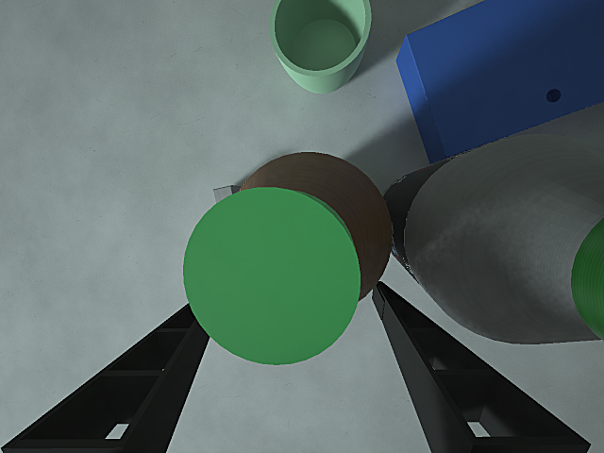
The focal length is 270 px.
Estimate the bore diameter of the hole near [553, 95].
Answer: 0.7 cm
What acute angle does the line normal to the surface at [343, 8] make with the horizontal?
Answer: 7 deg
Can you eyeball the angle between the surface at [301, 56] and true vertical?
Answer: 90 deg
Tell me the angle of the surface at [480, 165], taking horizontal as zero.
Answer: 59 deg
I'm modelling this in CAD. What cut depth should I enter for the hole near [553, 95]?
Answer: 0.6 cm
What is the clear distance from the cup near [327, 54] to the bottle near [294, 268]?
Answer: 5.4 cm
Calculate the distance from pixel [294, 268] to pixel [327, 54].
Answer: 19.0 cm
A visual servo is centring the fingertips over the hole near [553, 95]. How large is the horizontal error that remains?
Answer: 17.3 cm
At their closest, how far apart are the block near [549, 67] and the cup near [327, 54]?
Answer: 2.1 cm
